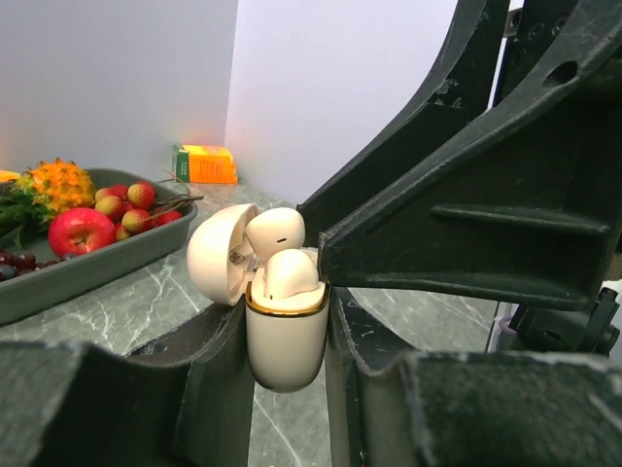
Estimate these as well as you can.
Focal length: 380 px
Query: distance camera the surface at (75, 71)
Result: I'd estimate 63.9 centimeters.
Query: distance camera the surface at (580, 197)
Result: I'd estimate 10.7 centimeters.
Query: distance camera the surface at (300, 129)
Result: I'd estimate 84.1 centimeters.
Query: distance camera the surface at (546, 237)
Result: I'd estimate 11.3 centimeters.
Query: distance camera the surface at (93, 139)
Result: I'd estimate 71.3 centimeters.
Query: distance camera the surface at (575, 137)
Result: I'd estimate 10.3 centimeters.
